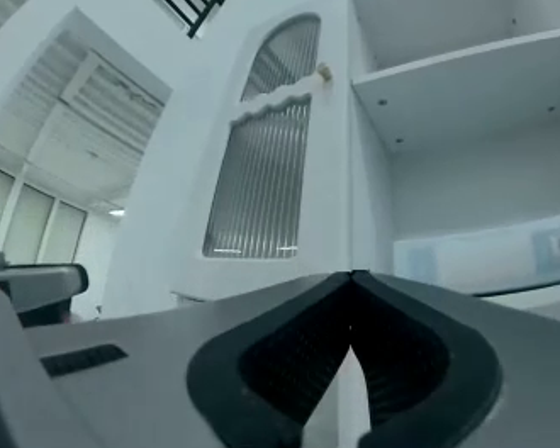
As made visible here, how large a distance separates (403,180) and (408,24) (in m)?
0.406

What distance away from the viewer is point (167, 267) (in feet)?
3.058

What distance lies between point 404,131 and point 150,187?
114.3cm

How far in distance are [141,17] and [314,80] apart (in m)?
1.616

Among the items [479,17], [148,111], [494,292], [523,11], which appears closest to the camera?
[494,292]

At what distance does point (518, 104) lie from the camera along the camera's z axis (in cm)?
28.5

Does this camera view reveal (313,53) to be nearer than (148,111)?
Yes

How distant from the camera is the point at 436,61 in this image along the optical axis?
0.259 m

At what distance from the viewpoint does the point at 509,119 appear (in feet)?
1.075

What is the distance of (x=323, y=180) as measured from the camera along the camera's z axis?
30.6 centimetres

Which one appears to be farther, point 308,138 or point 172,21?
point 172,21

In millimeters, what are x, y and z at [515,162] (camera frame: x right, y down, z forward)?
(446, -93, 352)

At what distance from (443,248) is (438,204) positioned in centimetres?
27.9

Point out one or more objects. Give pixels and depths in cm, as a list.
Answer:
- door (260, 160): 39.5 cm
- bare shelf bays (521, 106): 28.7 cm

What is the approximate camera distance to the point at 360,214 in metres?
0.308

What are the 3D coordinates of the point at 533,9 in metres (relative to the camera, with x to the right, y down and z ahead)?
(0.482, -0.395, 0.218)

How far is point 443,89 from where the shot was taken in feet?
0.990

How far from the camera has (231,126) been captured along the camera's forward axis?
18.46 inches
